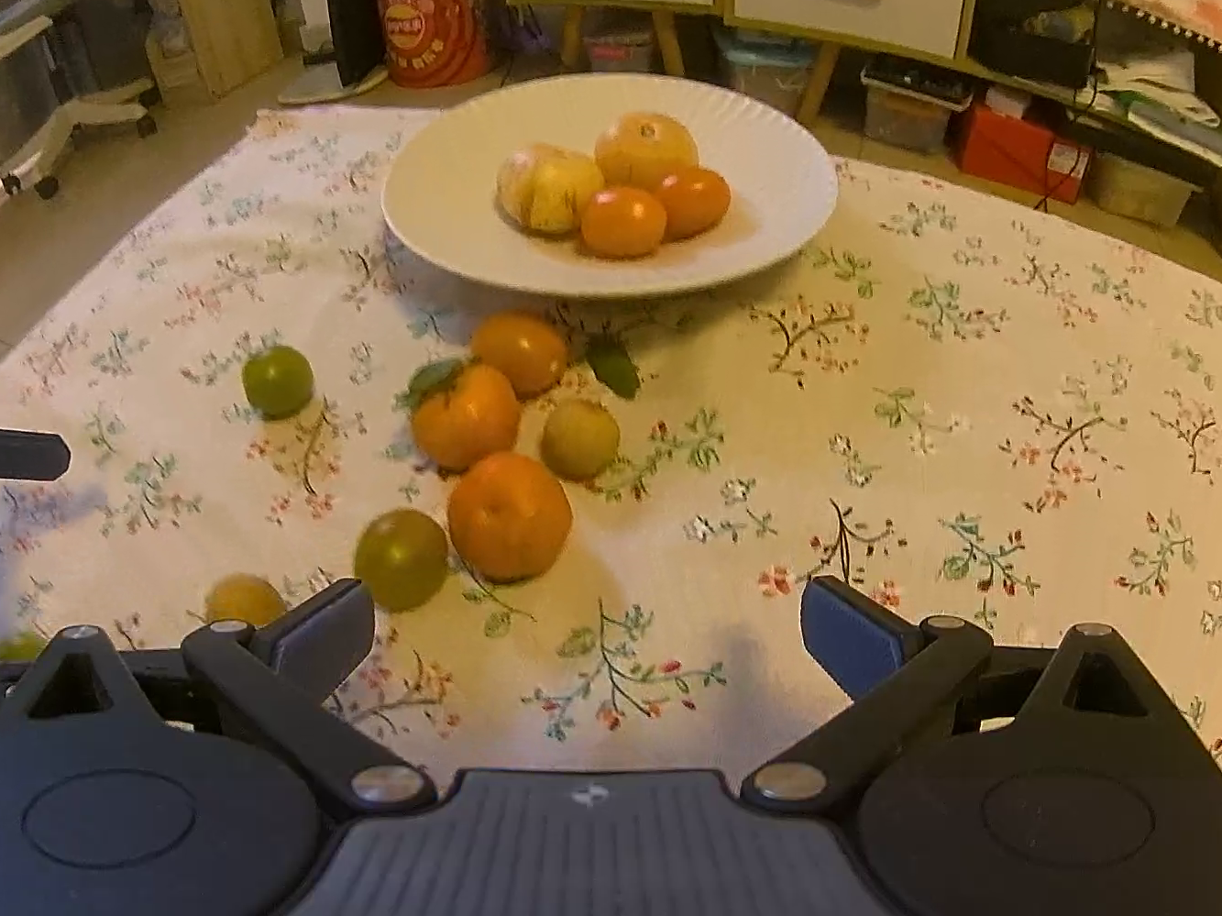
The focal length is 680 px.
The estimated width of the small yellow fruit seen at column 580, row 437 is 2.6 centimetres.
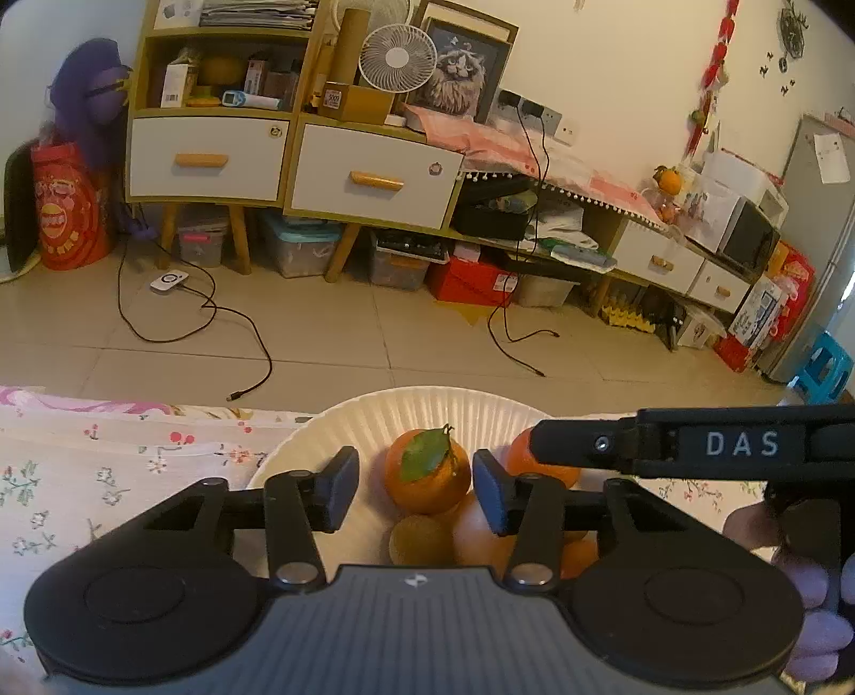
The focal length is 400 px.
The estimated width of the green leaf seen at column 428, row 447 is 1.5 centimetres.
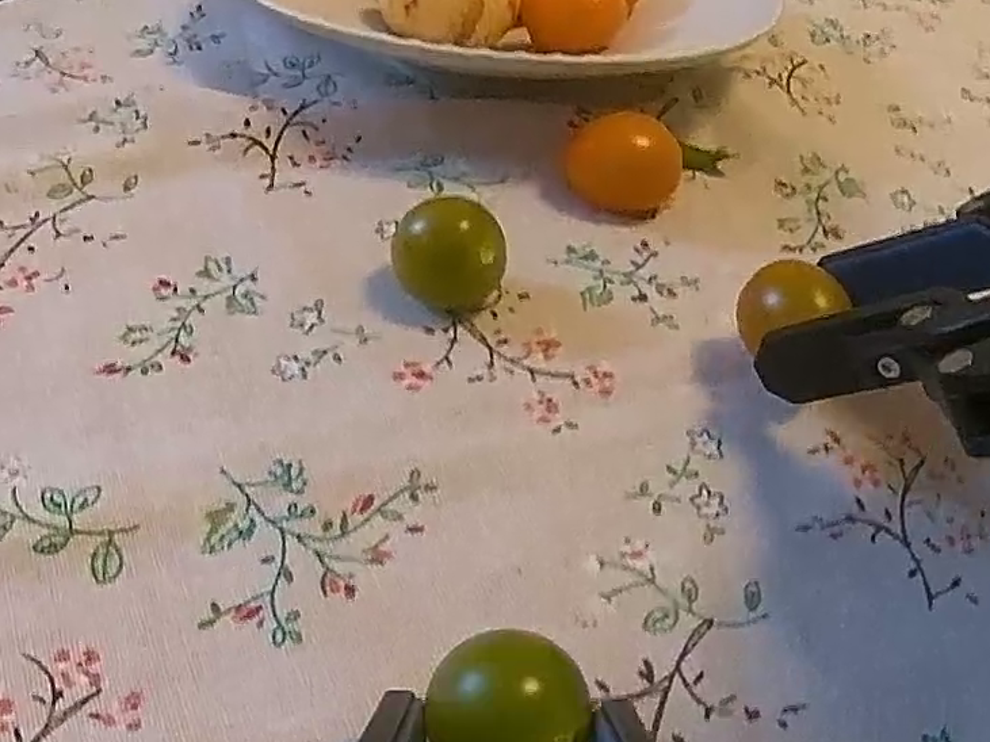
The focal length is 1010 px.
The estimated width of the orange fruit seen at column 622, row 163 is 3.6 centimetres.
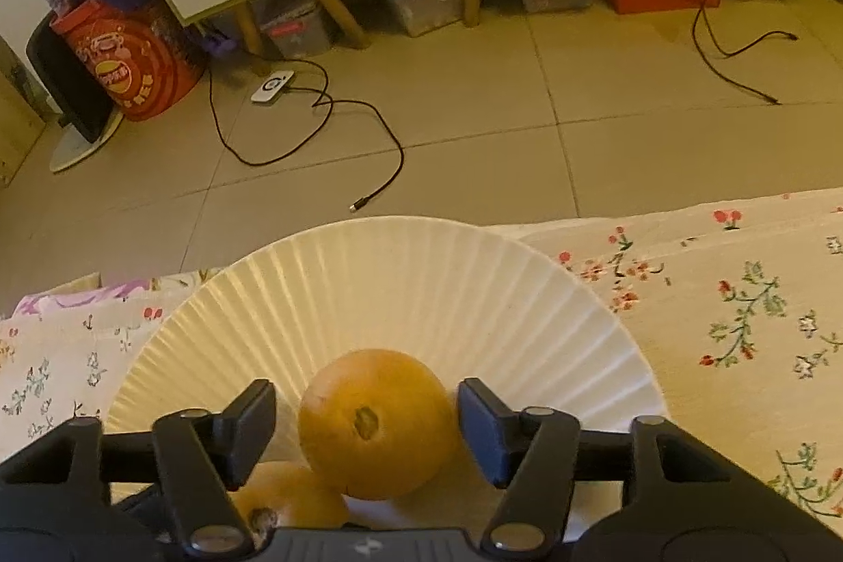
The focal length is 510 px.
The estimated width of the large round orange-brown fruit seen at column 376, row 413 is 4.9 centimetres.
